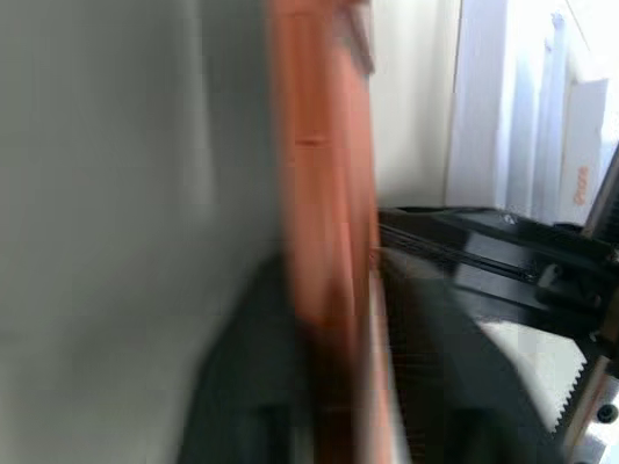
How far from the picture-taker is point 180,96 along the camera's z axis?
0.299ft

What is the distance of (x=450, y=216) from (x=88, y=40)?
98mm

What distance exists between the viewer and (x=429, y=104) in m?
0.181

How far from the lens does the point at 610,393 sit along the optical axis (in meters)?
0.139

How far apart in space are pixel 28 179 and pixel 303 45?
0.157 ft

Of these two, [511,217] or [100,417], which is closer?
[100,417]

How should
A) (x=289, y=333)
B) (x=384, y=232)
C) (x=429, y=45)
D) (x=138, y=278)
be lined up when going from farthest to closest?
(x=429, y=45) > (x=384, y=232) > (x=138, y=278) > (x=289, y=333)

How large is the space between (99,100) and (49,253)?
0.092ft

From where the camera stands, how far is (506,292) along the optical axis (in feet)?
0.455

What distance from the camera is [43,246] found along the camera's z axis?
2.87 inches

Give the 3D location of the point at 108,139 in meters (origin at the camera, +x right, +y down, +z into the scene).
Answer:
(-0.036, -0.016, 0.079)

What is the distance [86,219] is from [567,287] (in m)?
0.137

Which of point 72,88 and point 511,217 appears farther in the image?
point 511,217

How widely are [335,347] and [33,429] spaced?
0.053m

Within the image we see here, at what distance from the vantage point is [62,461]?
7.8 cm

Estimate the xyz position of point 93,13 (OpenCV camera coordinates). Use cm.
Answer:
(-3.8, -3.9, 7.9)

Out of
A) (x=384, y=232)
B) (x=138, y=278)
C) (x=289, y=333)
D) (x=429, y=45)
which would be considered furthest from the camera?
(x=429, y=45)

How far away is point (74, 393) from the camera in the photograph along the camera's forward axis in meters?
0.079

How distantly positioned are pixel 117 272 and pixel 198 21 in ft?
0.177

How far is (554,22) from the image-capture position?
0.265m

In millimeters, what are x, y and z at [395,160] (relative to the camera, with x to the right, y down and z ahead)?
(30, -25, 160)

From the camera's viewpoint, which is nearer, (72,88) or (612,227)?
(72,88)

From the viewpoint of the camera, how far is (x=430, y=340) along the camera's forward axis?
66 mm
